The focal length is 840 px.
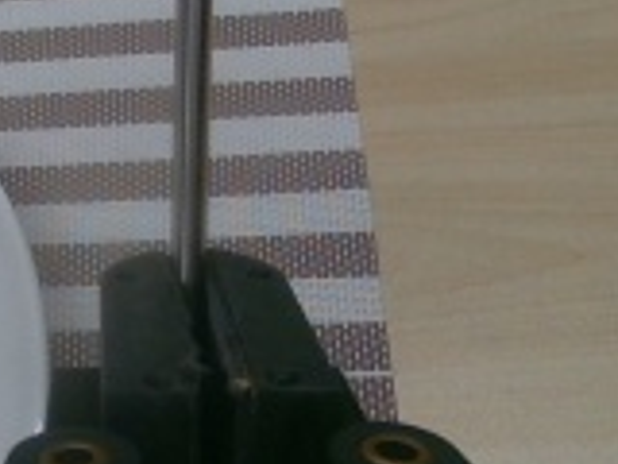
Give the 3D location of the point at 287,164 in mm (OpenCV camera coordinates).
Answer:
(-6, -17, 213)

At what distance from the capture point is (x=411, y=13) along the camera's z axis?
238 millimetres

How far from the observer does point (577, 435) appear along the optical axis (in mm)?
190

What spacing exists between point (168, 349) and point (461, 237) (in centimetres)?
13.3

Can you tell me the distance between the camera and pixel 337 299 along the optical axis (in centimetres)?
19.8

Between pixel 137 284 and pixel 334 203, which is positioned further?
pixel 334 203

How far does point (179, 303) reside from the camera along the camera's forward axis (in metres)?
0.096

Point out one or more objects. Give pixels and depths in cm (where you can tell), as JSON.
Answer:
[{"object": "striped placemat", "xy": [252, 9], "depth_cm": 23.6}, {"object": "thin metal utensil", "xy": [191, 67]}]

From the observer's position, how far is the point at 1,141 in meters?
0.209

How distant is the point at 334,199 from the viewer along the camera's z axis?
210mm

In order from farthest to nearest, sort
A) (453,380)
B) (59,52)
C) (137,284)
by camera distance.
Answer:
(59,52) > (453,380) > (137,284)

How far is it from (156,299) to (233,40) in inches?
5.77

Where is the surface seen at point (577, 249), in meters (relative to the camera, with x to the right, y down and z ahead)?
(0.059, 0.004, 0.210)

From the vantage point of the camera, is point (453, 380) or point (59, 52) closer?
point (453, 380)

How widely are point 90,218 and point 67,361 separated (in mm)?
37

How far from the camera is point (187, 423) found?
7.7cm

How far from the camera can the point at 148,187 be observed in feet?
0.677
